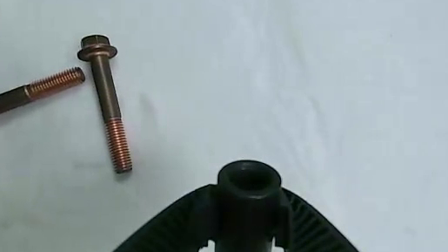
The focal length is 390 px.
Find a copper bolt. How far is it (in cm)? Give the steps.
Location: (96, 51)
Endpoints: (91, 34), (130, 155)
Size in the image = √((130 − 91)² + (155 − 34)²) = 127 px
True size ≈ 6.4 cm
Distance = focal length × true size ÷ size in the image = 390 × 6.4 ÷ 127 = 19.7 cm
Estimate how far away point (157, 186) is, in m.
0.20
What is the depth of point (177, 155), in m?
0.21
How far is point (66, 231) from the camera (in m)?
0.20
